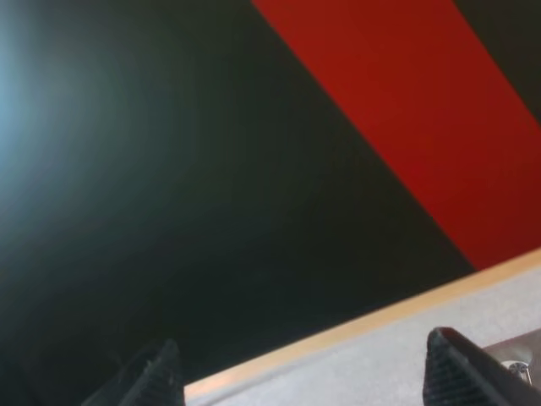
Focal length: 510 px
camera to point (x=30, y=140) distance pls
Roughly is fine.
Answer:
105 cm.
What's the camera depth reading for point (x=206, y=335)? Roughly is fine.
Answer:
122 cm.
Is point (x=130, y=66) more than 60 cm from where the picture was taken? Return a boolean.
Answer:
True
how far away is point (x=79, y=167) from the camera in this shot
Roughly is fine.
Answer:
107 cm.
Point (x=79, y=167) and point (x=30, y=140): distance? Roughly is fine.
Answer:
11 cm.
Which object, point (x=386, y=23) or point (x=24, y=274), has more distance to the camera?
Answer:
Point (x=24, y=274).
